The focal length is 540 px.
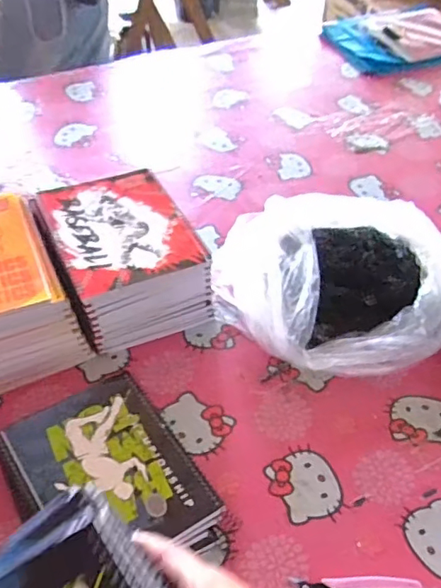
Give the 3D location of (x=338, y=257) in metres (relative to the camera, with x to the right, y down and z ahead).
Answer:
(0.158, -0.045, 0.730)

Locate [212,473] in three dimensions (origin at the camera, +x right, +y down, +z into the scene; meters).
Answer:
(-0.009, 0.195, 0.560)

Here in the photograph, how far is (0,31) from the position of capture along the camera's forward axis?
5.698ft

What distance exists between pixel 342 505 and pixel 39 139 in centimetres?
82.3

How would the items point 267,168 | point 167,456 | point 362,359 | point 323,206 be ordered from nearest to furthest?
point 167,456 < point 362,359 < point 323,206 < point 267,168

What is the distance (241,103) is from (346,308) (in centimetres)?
58.8

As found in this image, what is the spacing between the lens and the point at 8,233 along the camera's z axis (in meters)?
0.64

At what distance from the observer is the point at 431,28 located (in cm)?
130.4

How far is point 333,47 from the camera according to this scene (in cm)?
131.4

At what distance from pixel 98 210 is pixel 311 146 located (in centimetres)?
50.0

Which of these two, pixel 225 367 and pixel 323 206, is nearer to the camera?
pixel 225 367

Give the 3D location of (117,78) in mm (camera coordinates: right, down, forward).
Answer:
(-208, -429, 1192)

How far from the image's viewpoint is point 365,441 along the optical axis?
1.949ft

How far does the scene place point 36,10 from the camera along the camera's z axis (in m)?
1.65

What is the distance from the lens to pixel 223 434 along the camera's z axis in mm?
592

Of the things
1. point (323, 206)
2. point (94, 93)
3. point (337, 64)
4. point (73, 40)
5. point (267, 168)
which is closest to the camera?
point (323, 206)

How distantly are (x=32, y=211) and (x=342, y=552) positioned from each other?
524mm

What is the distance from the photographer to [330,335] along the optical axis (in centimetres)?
69.2

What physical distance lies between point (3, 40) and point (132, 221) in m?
1.35

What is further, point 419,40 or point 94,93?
point 419,40

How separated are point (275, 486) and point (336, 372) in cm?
16.7

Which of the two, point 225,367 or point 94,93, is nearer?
point 225,367

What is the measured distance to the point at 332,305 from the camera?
710 millimetres
